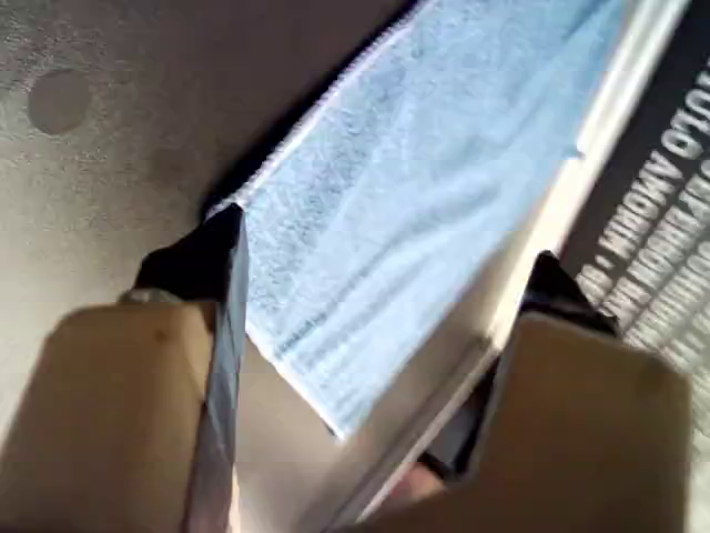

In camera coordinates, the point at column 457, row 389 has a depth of 77.7cm.
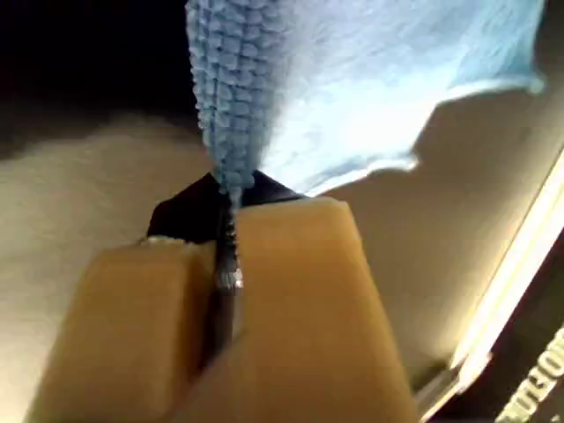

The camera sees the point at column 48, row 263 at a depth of 17.0cm.
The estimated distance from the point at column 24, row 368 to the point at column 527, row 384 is 51.6cm.
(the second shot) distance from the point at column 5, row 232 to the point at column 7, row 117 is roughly 4.2cm
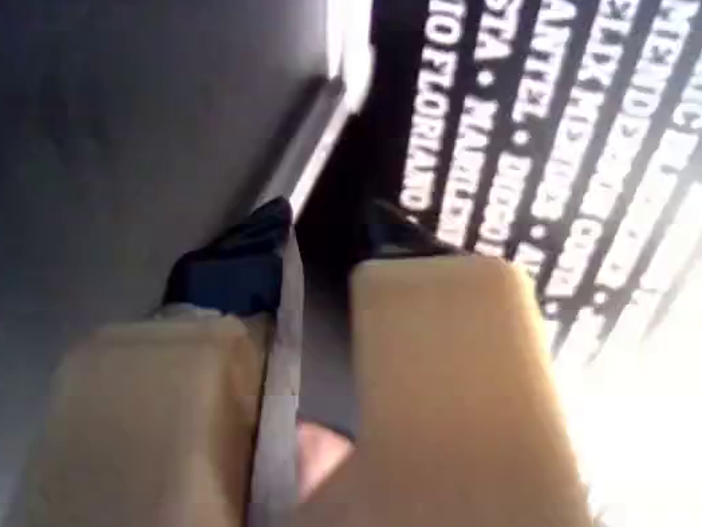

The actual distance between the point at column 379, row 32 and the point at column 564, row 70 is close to 16.1cm.
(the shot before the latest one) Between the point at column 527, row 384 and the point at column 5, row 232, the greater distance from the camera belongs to the point at column 527, row 384.
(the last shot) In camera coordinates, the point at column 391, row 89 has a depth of 64.0cm.
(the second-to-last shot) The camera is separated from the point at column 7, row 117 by 13.8cm.
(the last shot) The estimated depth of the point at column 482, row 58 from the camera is 59.1cm.
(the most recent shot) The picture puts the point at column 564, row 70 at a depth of 57.5cm.
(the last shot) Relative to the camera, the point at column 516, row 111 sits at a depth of 61.6cm.
